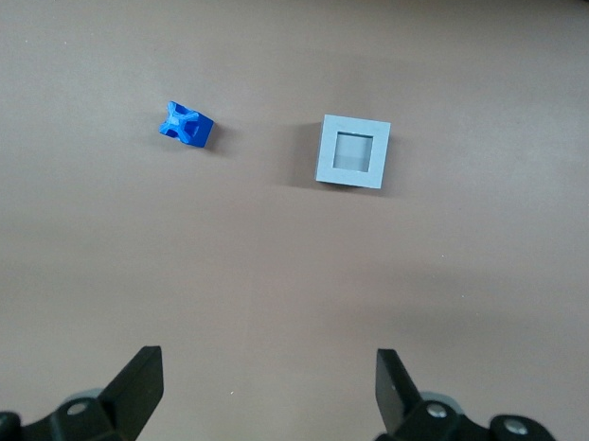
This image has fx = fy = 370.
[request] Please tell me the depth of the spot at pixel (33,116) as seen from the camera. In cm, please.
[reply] 56.4 cm
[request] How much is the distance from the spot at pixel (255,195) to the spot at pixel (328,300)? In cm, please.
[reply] 21.1 cm
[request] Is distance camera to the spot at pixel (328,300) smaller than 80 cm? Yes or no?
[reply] yes
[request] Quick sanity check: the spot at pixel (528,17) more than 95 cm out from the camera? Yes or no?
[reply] no
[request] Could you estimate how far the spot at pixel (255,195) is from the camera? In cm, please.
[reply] 58.3 cm
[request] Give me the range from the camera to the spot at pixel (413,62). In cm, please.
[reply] 55.4 cm
